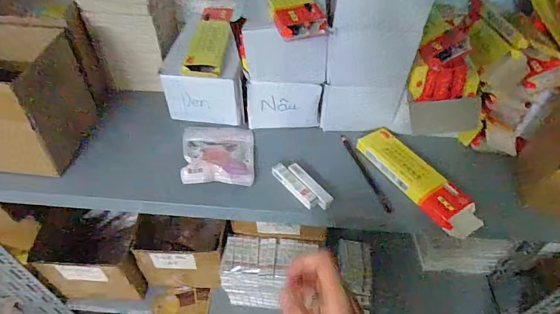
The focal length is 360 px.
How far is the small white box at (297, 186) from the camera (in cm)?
58.3
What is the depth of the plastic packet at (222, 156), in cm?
62.8
